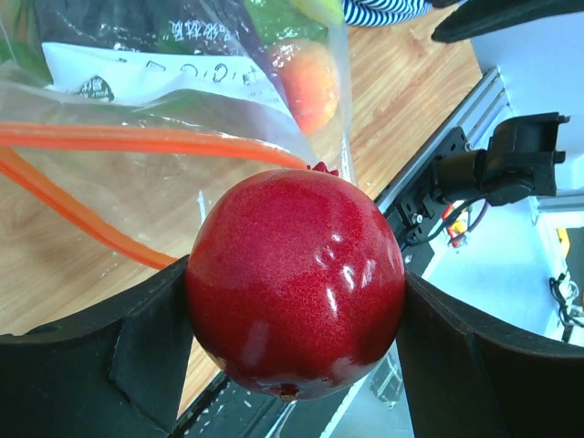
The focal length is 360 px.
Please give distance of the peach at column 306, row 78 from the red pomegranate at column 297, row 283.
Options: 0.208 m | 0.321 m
0.208 m

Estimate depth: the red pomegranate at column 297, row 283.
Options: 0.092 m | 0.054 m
0.092 m

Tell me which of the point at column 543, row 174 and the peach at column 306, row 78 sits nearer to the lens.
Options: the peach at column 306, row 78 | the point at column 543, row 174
the peach at column 306, row 78

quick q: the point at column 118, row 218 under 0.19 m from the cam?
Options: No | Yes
No

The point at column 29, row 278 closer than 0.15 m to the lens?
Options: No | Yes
No

